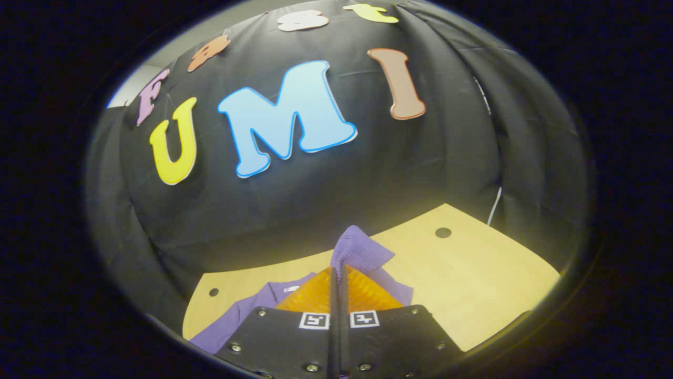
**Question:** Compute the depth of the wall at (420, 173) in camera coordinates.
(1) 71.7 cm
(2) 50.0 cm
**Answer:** (2)

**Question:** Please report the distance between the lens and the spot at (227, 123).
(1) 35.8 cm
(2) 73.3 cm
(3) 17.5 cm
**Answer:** (1)

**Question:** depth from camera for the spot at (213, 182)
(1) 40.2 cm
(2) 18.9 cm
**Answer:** (1)

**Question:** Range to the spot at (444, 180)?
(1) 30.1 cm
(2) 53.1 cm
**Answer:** (2)

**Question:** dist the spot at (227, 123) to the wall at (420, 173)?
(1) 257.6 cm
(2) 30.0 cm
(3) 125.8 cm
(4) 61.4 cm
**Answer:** (4)

